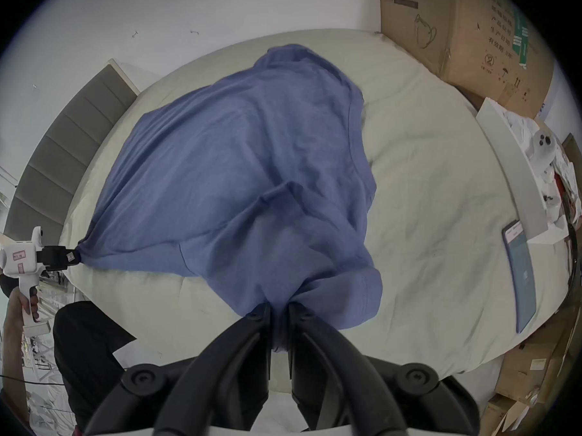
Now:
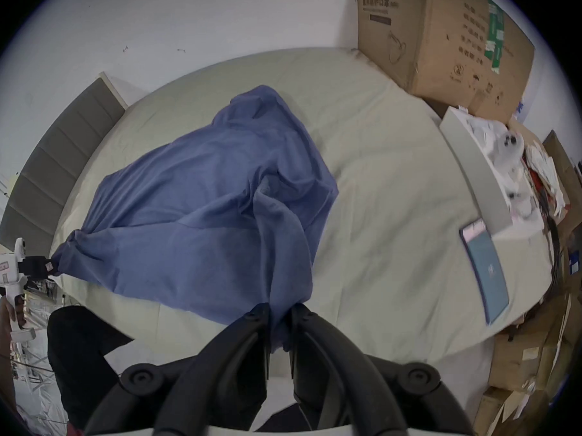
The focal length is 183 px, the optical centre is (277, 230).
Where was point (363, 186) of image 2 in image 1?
[414, 173]
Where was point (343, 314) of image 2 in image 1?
[394, 321]
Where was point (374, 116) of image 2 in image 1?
[414, 99]
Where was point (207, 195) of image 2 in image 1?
[232, 175]
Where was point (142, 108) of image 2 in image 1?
[154, 91]
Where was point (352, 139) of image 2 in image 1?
[396, 121]
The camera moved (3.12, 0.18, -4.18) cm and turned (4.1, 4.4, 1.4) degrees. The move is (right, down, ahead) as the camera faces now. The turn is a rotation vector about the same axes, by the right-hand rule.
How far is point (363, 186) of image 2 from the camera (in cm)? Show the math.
In image 1: (414, 173)
Lens distortion: too large to triangulate
Depth by eye ~ 23.7 cm
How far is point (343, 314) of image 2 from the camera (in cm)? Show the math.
In image 1: (394, 321)
Lens distortion: too large to triangulate
Depth by eye ~ 18.2 cm
